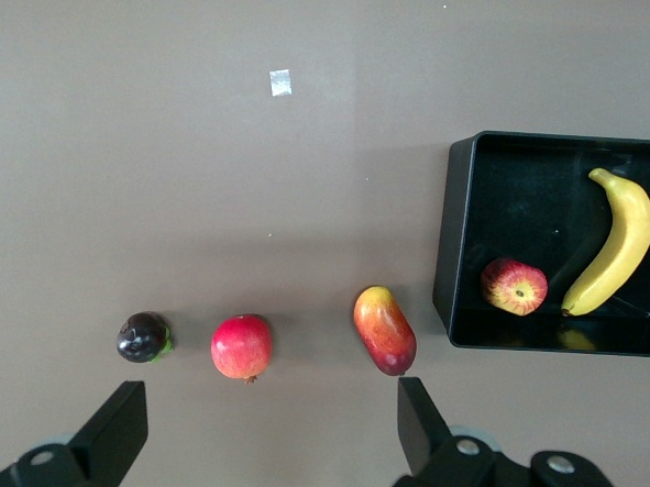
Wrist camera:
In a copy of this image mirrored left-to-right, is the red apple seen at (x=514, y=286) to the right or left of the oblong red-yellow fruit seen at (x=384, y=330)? left
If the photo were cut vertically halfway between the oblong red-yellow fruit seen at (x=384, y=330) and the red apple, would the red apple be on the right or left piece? right
